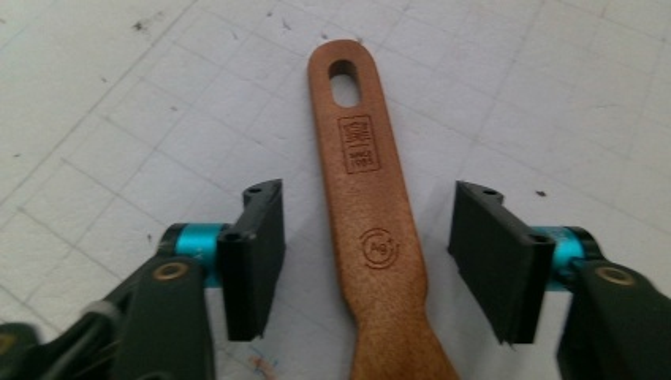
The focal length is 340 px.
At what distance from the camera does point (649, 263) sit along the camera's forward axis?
0.344 feet

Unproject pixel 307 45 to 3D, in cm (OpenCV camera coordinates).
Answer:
(-1.1, -5.7, 13.4)

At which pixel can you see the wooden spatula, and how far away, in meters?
(367, 214), 0.102 meters

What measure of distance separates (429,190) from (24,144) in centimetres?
14.1

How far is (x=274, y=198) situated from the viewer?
0.274 ft

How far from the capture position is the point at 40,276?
104 mm

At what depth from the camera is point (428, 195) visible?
11.3 cm

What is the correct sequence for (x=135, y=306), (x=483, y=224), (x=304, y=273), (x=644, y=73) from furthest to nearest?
(x=644, y=73)
(x=304, y=273)
(x=483, y=224)
(x=135, y=306)

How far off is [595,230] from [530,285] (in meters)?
0.063

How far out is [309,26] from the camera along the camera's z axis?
0.138 meters

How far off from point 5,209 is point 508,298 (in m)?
0.149

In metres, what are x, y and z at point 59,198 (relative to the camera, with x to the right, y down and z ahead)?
(-0.091, 0.003, 0.113)

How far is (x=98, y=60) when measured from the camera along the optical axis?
132 mm

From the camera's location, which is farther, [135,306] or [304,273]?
[304,273]

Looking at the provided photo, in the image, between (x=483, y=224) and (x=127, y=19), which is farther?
(x=127, y=19)

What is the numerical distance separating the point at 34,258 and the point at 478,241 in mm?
130

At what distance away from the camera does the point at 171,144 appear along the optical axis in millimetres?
119

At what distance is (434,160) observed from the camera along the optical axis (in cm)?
11.7
